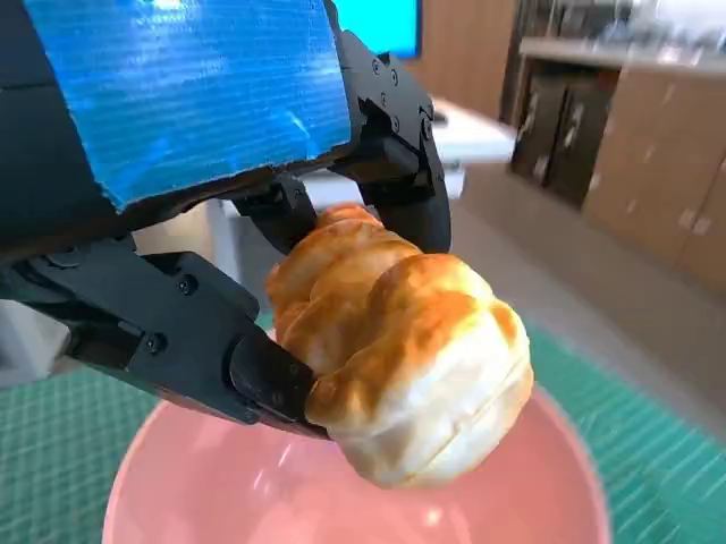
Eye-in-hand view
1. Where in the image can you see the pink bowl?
x=171, y=499
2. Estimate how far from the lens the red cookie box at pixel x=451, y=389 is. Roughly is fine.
I can't spot any red cookie box.
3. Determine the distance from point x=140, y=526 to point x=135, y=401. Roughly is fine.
Around 21cm.
